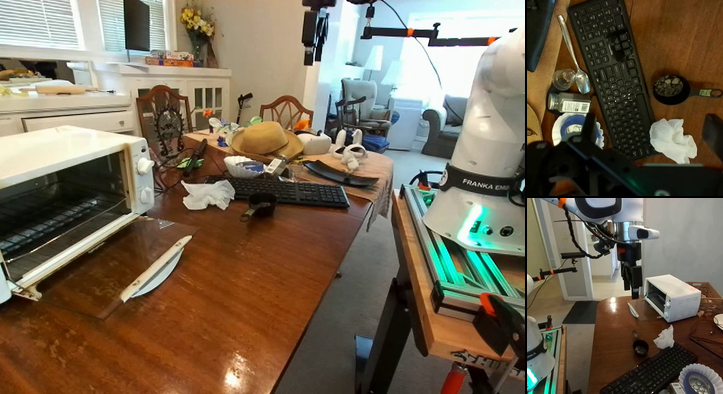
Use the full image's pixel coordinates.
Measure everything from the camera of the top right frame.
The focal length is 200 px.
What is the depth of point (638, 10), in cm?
48.4
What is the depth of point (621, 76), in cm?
52.4
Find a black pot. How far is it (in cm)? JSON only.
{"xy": [683, 92], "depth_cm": 52.3}
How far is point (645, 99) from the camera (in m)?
0.541
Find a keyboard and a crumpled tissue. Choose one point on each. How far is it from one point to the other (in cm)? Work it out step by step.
Keyboard: pixel (613, 79), depth ≈ 52.7 cm
Crumpled tissue: pixel (674, 140), depth ≈ 55.6 cm
Offset in the image plane ≈ 23.7 cm
Depth offset = 55.6 − 52.7 = 2.9 cm
Distance = √(offset in the image plane² + depth offset²) = √(23.7² + 2.9²) = 23.9 cm
